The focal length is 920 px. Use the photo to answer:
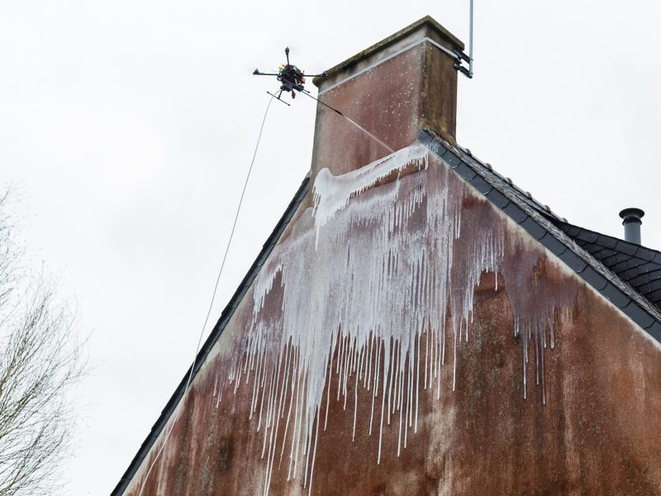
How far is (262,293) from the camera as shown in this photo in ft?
35.4

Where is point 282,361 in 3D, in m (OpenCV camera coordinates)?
(-0.51, 1.23, 10.01)

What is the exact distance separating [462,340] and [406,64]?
357 cm

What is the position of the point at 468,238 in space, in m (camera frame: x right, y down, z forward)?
(1.25, -0.09, 8.43)

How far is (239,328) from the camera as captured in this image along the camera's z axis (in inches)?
428

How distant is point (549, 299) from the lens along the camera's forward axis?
7473mm

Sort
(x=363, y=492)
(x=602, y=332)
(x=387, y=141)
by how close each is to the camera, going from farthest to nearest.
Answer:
1. (x=387, y=141)
2. (x=363, y=492)
3. (x=602, y=332)

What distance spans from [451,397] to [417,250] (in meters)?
1.63

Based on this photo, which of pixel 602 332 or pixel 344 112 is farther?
pixel 344 112

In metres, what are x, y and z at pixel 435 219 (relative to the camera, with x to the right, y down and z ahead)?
(1.00, -0.27, 8.88)

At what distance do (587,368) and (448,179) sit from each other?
103 inches

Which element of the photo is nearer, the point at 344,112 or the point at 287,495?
the point at 287,495

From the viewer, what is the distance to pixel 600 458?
21.8ft

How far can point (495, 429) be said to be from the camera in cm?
742

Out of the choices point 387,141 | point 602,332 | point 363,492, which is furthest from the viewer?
point 387,141

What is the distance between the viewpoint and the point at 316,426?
30.1 feet

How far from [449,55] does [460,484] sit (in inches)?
194

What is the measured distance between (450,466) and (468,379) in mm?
733

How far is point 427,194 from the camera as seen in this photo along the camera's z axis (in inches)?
358

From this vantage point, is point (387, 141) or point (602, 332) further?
point (387, 141)

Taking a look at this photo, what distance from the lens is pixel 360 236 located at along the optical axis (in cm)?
971

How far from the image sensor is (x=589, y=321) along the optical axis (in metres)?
7.10

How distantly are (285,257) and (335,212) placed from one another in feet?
2.94
